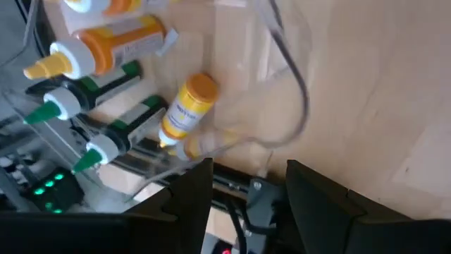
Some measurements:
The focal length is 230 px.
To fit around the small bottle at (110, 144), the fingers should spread 3cm.
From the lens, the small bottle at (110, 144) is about 22cm away.
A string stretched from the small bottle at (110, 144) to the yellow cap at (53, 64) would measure 9cm.
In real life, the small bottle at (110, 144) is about 12cm long.
